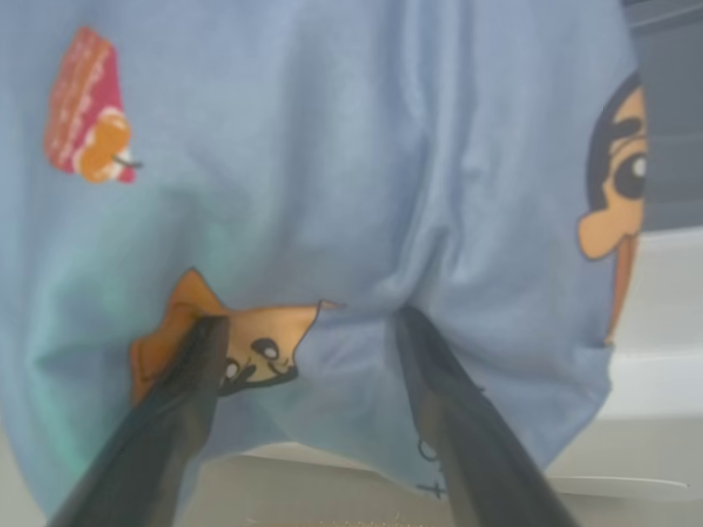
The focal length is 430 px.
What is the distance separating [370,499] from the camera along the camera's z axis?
1.015ft

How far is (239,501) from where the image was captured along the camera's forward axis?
296 mm

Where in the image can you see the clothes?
(307, 162)

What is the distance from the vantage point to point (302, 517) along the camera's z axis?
0.959ft

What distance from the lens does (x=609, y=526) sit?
1.082 feet

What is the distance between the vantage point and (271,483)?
305 millimetres

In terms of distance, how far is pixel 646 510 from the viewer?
337 millimetres
